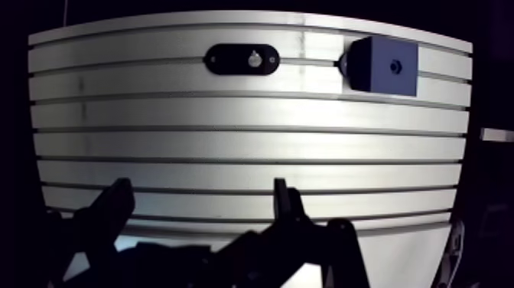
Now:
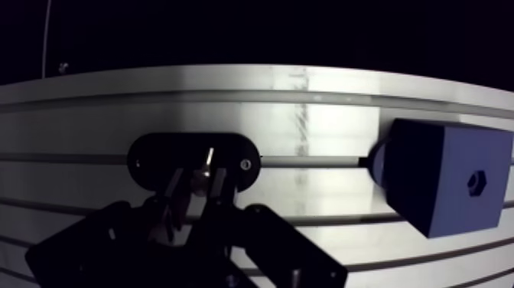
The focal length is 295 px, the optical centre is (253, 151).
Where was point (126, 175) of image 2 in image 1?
[201, 69]
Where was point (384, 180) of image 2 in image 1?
[347, 72]
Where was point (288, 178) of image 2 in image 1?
[294, 69]
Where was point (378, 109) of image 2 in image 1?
[342, 36]
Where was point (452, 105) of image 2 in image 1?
[390, 37]
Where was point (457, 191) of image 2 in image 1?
[384, 69]
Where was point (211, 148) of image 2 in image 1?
[253, 50]
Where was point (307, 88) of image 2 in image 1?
[304, 24]
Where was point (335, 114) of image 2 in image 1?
[319, 37]
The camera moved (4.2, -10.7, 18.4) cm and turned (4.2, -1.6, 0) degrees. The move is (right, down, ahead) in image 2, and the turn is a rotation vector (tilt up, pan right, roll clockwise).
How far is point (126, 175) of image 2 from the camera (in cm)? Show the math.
In image 1: (201, 69)
Lens distortion: too large to triangulate
Depth by eye ≈ 22.7 cm
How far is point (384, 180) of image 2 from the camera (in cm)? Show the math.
In image 1: (347, 72)
Lens distortion: too large to triangulate
Depth by eye ≈ 22.0 cm
